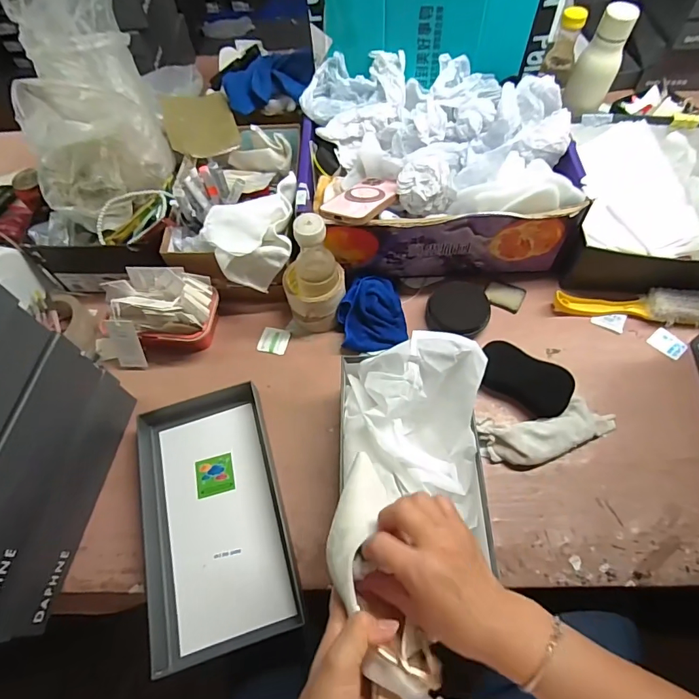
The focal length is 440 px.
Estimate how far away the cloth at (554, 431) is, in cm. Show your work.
Edge pixels: (480, 451), (615, 417)
Physical span ~ 18.0 cm
Span in the image = sqrt((615 - 480)**2 + (451 - 417)**2) = 139 px
Depth = focal length * physical span / span in the image = 440 * 18.0 / 139 = 57.0 cm
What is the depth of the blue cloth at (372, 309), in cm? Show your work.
Edge pixels: (372, 276), (372, 353)
Physical span ~ 11.7 cm
Span in the image = 353 - 276 = 77 px
Depth = focal length * physical span / span in the image = 440 * 11.7 / 77 = 66.9 cm
